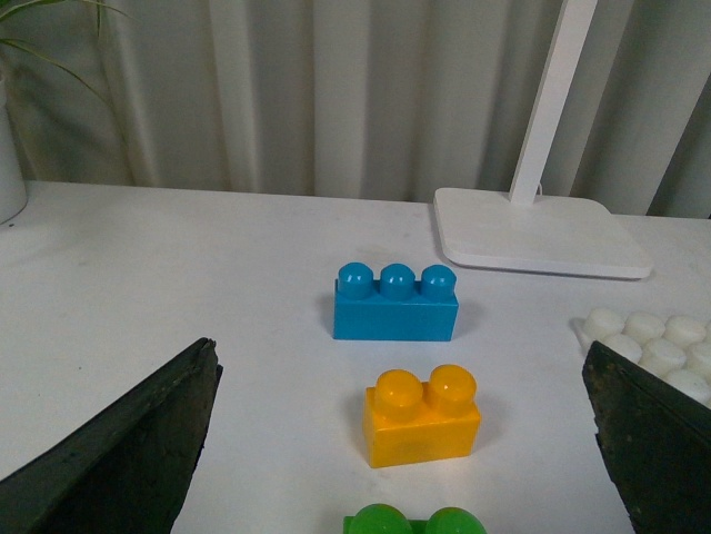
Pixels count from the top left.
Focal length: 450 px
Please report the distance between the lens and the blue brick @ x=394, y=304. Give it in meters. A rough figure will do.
Its depth is about 0.34 meters.
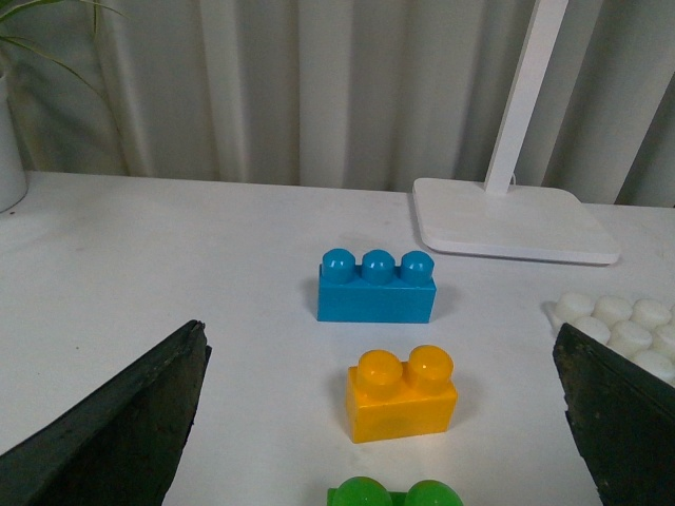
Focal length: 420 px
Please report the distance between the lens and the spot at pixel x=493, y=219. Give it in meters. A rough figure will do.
Its depth is about 0.49 meters.
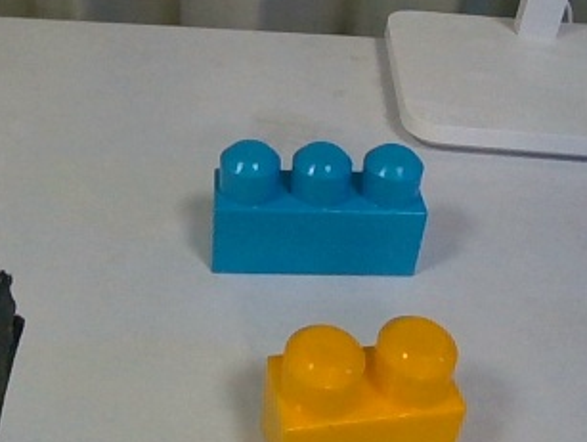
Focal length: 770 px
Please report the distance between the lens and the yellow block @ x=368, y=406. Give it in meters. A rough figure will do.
Its depth is about 0.26 meters.
